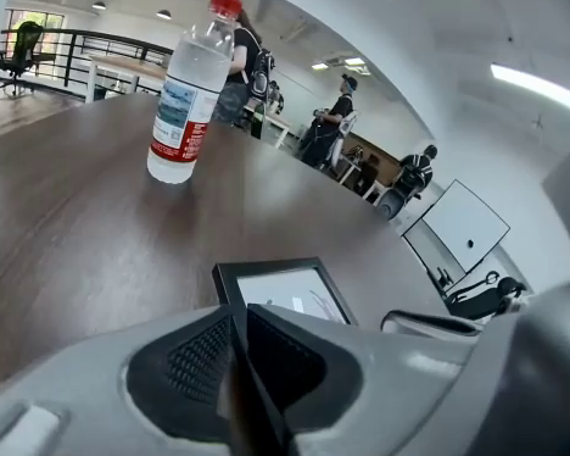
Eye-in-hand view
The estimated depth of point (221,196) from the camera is 9.7 inches.
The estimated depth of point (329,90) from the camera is 178.6 inches.
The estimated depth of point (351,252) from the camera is 14.2 inches.
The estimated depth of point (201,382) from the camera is 2.8 inches.
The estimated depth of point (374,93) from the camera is 150.5 inches.
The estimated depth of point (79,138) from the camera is 5.5 inches.
